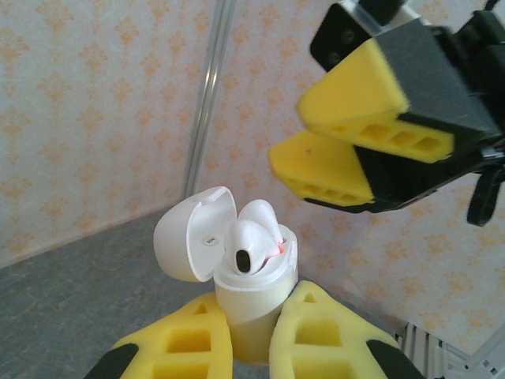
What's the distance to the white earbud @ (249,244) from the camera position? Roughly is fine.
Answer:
3 in
